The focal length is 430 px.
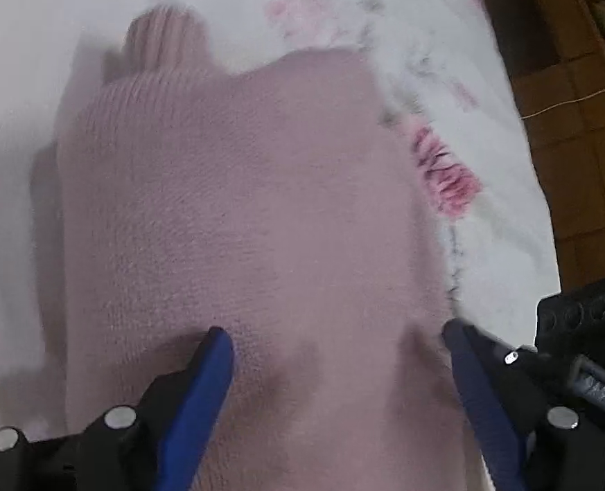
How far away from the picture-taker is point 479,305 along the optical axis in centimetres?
35.7

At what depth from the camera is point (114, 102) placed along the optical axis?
12.9 centimetres

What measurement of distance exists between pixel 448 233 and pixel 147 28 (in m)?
0.275

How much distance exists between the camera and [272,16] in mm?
263

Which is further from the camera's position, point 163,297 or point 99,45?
point 99,45

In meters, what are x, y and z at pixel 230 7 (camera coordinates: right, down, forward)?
(-0.049, -0.151, 0.240)

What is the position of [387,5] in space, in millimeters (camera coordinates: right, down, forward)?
(81, -241, 375)

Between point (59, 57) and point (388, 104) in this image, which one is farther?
point (388, 104)

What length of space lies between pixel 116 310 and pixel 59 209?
0.059 m

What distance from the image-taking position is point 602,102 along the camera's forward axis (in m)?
1.255

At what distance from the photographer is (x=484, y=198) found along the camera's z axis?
415mm

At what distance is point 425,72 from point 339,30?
131 millimetres

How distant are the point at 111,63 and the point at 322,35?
17.3cm

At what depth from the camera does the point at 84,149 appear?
128 mm

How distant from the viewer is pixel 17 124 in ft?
0.466

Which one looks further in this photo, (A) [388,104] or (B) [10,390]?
(A) [388,104]

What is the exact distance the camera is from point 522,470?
0.066m
